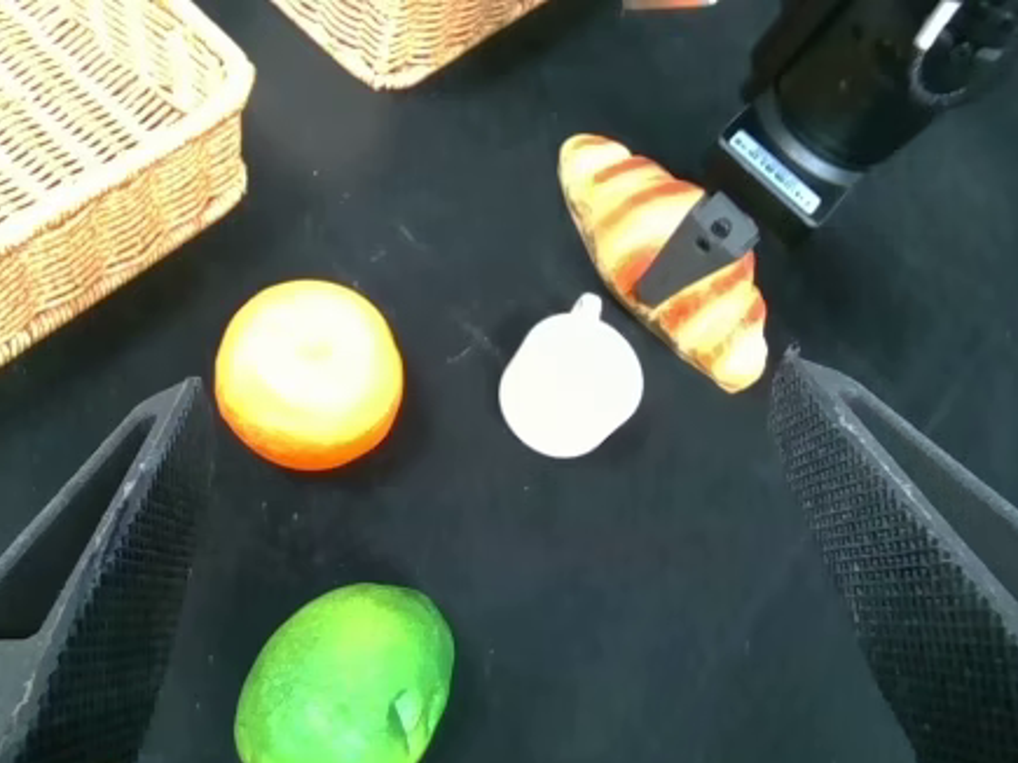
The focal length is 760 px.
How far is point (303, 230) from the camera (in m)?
0.364
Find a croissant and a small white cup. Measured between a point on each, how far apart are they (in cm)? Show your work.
Croissant: at (628, 200), depth: about 36.8 cm
Small white cup: at (572, 377), depth: about 31.7 cm
Offset across the image: about 9.7 cm
Depth offset = 36.8 - 31.7 = 5.1 cm
Straight-line distance = sqrt(offset across the image^2 + depth offset^2) = sqrt(9.7^2 + 5.1^2) = 11.0 cm
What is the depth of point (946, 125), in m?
0.509
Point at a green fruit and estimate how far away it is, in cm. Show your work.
Position in the image: (347, 679)
Edge pixels: (256, 661), (425, 746)
Size in pixels = sqrt((425 - 256)^2 + (746 - 661)^2) = 189 px
Physical size: about 6.0 cm
Distance = focal length * physical size / size in pixels = 760 * 6.0 / 189 = 24.1 cm
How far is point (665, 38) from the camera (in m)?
0.495
